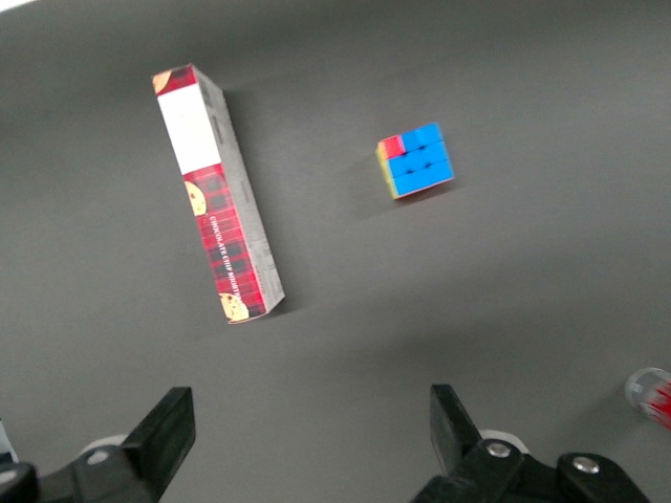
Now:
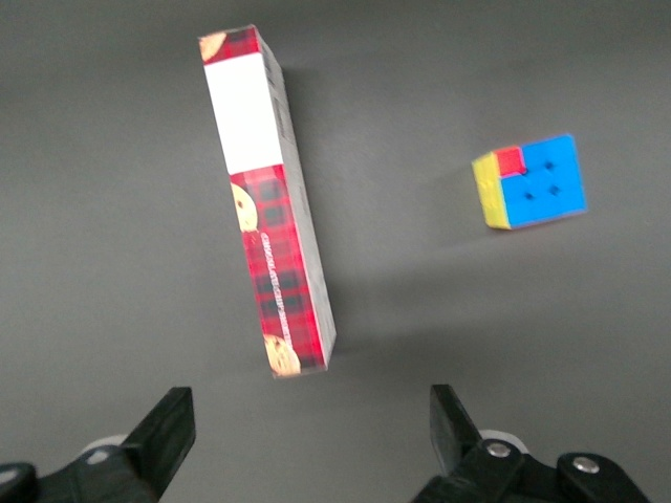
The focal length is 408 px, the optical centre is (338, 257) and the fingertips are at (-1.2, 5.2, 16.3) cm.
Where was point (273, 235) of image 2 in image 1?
[219, 217]
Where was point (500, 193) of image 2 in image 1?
[389, 170]
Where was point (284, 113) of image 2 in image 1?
[224, 126]
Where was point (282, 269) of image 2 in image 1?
[228, 241]
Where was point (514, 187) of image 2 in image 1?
[398, 165]
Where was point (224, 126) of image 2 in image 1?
[175, 139]
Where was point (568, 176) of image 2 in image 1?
[436, 153]
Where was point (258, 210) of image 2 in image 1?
[206, 198]
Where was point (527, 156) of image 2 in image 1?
[406, 141]
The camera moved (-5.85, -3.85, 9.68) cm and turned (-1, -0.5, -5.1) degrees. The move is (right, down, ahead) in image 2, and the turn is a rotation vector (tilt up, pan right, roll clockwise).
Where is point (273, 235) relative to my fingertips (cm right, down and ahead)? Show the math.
In image 1: (219, 217)
Lens distortion: small
Corrected for the turn = (219, 217) rotated by (1, 0.5, 5.1) degrees = (227, 200)
Parallax in x = 227 - 273 = -46 px
Pixels from centre = 227 - 338 = -111 px
Depth = (focal length * move right - pixels from centre * move ahead) / parallax = (408 * (-5.85) - (-111) * 9.68) / (-46) = (-2386.8 - (-1074.48)) / (-46) = -1312.32 / (-46) = 28.5 cm
Right of the camera = (x - centre x) * depth / focal length = (273 - 338) * 28.5 / 408 = -4.5 cm
Down from the camera = (y - centre y) * depth / focal length = (235 - 257) * 28.5 / 408 = -1.5 cm
From the fingertips = (right, down, depth) - fingertips = (-4.5, -1.5, 28.5) - (-1.2, 5.2, 16.3) = (-3.3, -6.7, 12.2) cm
Between the fingers? no
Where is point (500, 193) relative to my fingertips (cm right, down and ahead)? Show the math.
In image 1: (389, 170)
Lens distortion: small
Corrected for the turn = (389, 170) rotated by (1, 0.5, 5.1) degrees = (401, 167)
Parallax in x = 401 - 500 = -99 px
Pixels from centre = 401 - 338 = 63 px
Depth = (focal length * move right - pixels from centre * move ahead) / parallax = (408 * (-5.85) - 63 * 9.68) / (-99) = (-2386.8 - 609.84) / (-99) = -2996.64 / (-99) = 30.3 cm
Right of the camera = (x - centre x) * depth / focal length = (500 - 338) * 30.3 / 408 = 12.0 cm
Down from the camera = (y - centre y) * depth / focal length = (193 - 257) * 30.3 / 408 = -4.8 cm
From the fingertips = (right, down, depth) - fingertips = (12.0, -4.8, 30.3) - (-1.2, 5.2, 16.3) = (13.2, -10.0, 14.0) cm
Between the fingers? no
